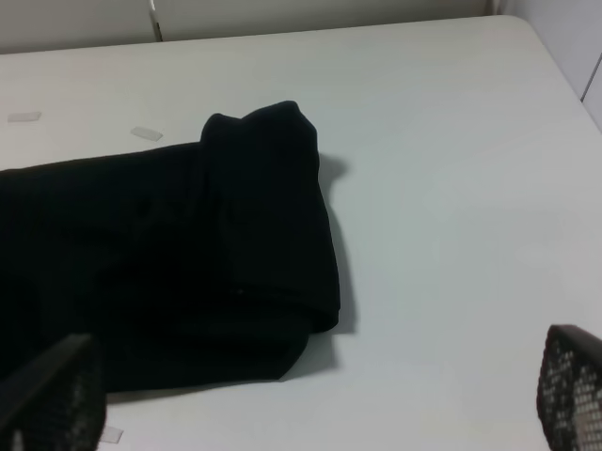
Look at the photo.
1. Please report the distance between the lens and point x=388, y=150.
About 54.5 cm.
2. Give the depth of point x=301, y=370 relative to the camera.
About 39.8 cm.
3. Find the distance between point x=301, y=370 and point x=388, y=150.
About 24.1 cm.
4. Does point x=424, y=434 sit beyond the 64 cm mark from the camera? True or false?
False.
